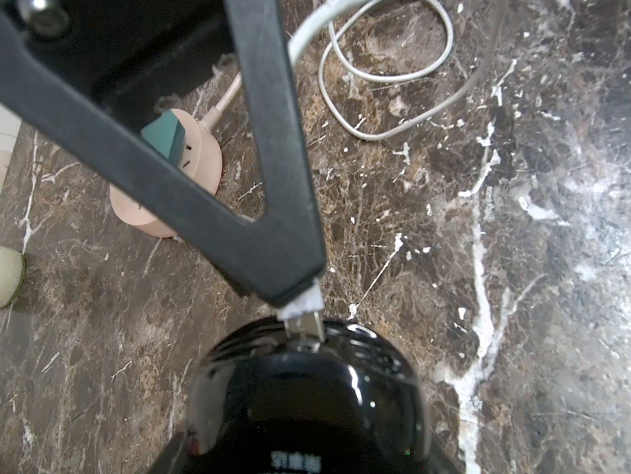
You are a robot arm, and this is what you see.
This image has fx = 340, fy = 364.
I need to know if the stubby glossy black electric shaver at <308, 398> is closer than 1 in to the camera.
Nope

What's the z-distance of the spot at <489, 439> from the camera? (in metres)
0.165

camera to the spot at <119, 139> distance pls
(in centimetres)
6.2

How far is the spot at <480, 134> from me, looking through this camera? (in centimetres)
21.4

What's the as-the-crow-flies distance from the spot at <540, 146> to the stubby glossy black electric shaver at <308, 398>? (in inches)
7.9

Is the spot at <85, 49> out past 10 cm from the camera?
Nope

